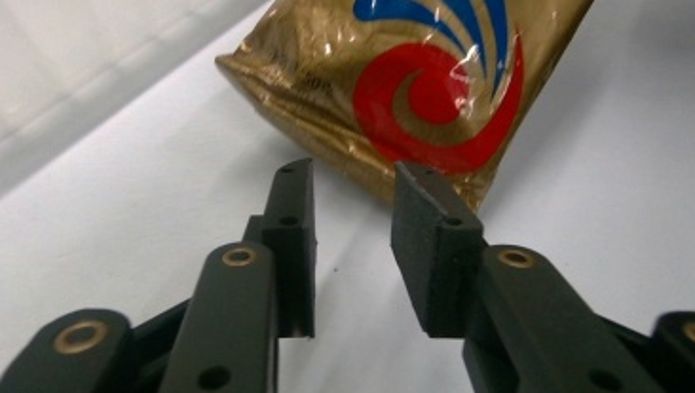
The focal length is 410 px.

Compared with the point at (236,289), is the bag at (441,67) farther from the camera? Yes.
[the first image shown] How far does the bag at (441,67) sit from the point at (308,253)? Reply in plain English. It comes to 7.4 cm.
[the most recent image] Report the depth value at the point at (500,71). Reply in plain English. 12.6 cm from the camera.
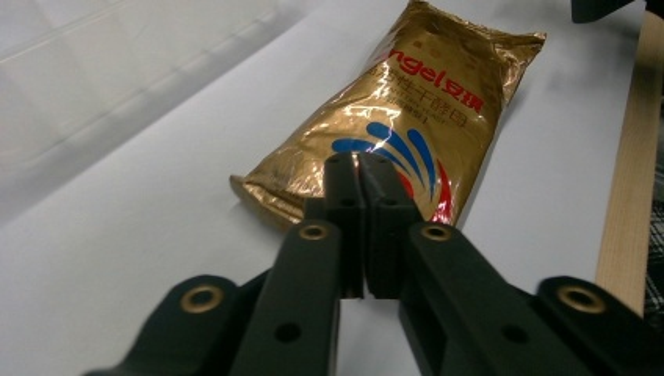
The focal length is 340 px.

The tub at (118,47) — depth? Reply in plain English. Depth: 16.3 cm.
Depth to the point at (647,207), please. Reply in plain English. 17.9 cm.
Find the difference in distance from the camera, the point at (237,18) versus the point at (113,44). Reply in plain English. 6.6 cm, approximately.
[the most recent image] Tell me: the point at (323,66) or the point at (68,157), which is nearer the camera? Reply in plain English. It looks like the point at (68,157) is nearer.
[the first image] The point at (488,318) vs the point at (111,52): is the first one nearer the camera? Yes.
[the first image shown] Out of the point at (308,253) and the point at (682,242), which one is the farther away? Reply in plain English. The farther one is the point at (682,242).
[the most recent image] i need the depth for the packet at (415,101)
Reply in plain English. The packet at (415,101) sits about 15.9 cm away.
